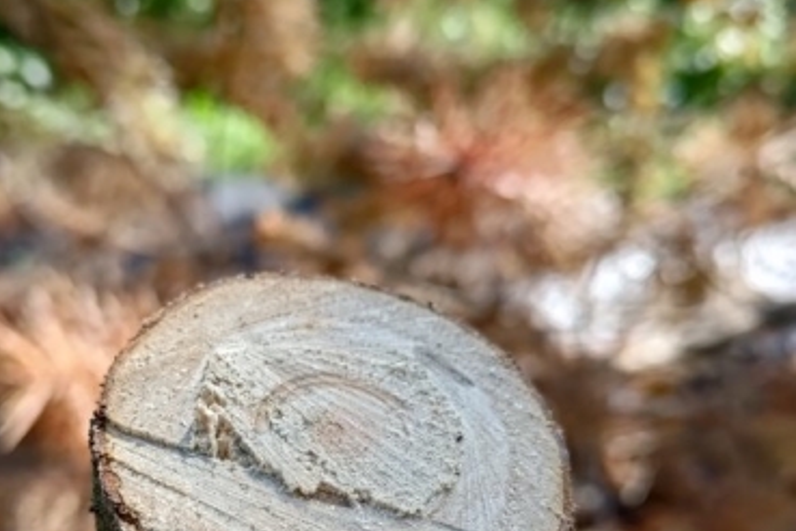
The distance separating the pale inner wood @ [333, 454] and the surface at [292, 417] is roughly 0.01 m.
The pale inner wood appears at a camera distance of 0.29 m.
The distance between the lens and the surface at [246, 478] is 0.28 m.
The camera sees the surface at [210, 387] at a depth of 0.29 m.
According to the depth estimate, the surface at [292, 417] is 0.29 m from the camera.
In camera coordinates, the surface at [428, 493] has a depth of 0.28 m.
